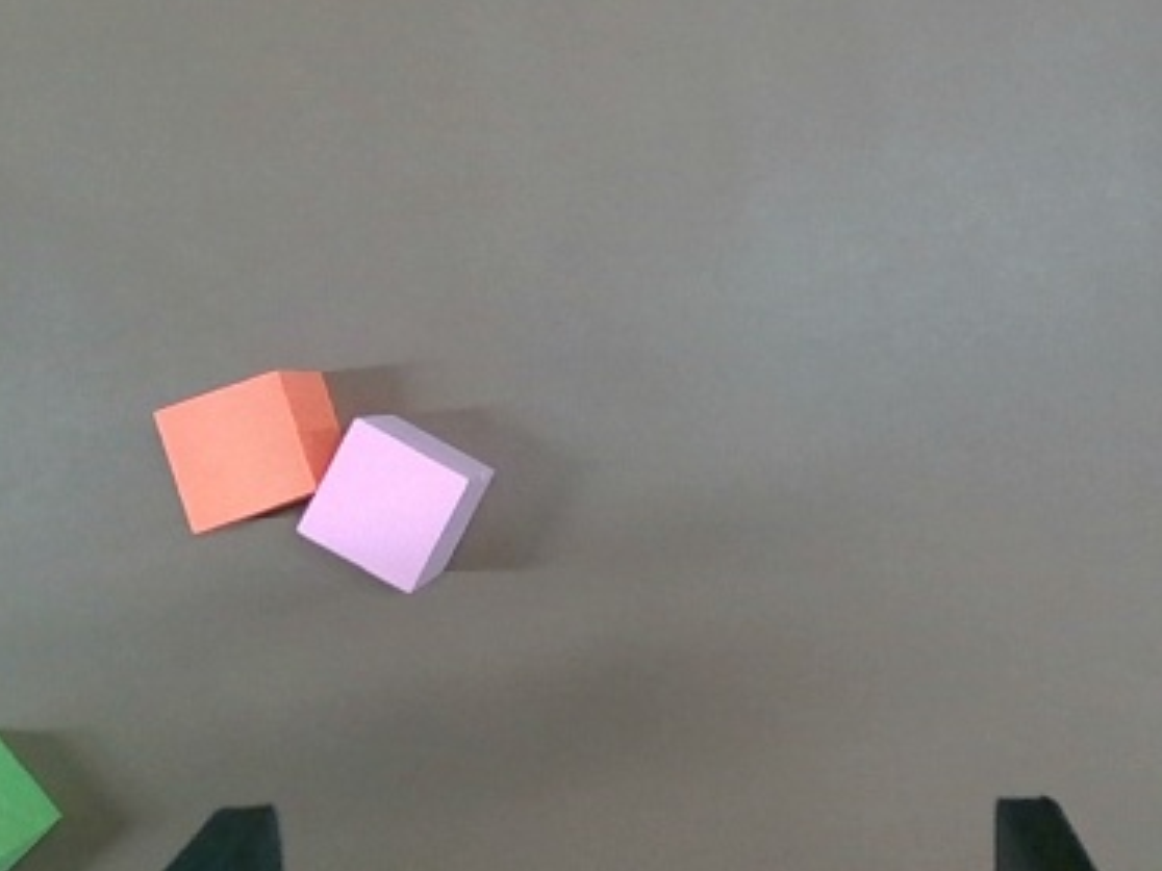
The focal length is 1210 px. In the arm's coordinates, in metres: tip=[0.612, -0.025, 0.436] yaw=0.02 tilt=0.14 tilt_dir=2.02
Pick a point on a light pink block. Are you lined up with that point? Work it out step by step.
Light pink block: at (398, 494)
Spot straight below the gripper: (746, 504)
Error right in the image ≈ -0.154 m
Error up in the image ≈ 0.012 m
Image right, in the arm's axes = (cos(yaw), sin(yaw)) = (cos(0.02), sin(0.02)) = (1.000, 0.020)
Image up, in the arm's axes = (-sin(yaw), cos(yaw)) = (-0.020, 1.000)
Move = error right × image right + error up × image up = -0.154 × (1.000, 0.020) + 0.012 × (-0.020, 1.000) = (-0.154, 0.009) m
Goal = tip + move = (0.612, -0.025) + (-0.154, 0.009) = (0.458, -0.016) m
Length of the move = √((-0.154)² + 0.009²) = 0.154 m
Lined up (within 0.02 m)? 0.154 ≥ 0.02, so no
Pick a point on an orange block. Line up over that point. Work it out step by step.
Orange block: at (254, 441)
Spot straight below the gripper: (746, 504)
Error right in the image ≈ -0.221 m
Error up in the image ≈ 0.036 m
Image right, in the arm's axes = (cos(yaw), sin(yaw)) = (cos(0.02), sin(0.02)) = (1.000, 0.020)
Image up, in the arm's axes = (-sin(yaw), cos(yaw)) = (-0.020, 1.000)
Move = error right × image right + error up × image up = -0.221 × (1.000, 0.020) + 0.036 × (-0.020, 1.000) = (-0.222, 0.032) m
Goal = tip + move = (0.612, -0.025) + (-0.222, 0.032) = (0.390, 0.007) m
Length of the move = √((-0.222)² + 0.032²) = 0.224 m
Lined up before the move (within 0.02 m)? 0.224 ≥ 0.02, so no
